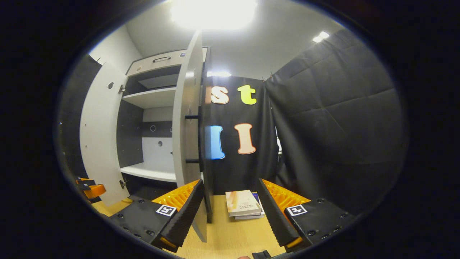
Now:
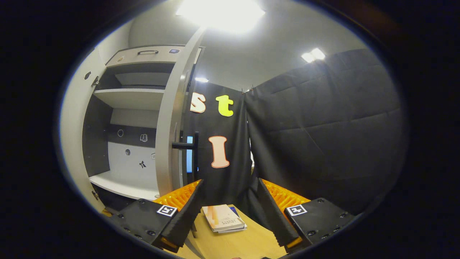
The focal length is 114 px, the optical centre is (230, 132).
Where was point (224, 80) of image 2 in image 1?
[244, 72]
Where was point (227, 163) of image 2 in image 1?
[253, 149]
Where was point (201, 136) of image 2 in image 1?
[227, 124]
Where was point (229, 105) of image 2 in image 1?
[251, 93]
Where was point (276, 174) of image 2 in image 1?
[301, 157]
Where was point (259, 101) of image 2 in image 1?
[279, 87]
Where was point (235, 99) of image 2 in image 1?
[256, 87]
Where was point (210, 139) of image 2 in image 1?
[235, 126]
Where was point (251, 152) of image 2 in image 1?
[277, 137]
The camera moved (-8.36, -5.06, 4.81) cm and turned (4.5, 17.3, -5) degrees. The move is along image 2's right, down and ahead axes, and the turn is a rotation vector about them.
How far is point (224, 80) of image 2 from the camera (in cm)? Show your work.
Same point in image 1: (244, 72)
Lens distortion: too large to triangulate
Depth by eye ≈ 130.0 cm
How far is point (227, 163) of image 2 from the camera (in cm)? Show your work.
Same point in image 1: (253, 149)
Lens distortion: too large to triangulate
Depth by eye ≈ 95.6 cm
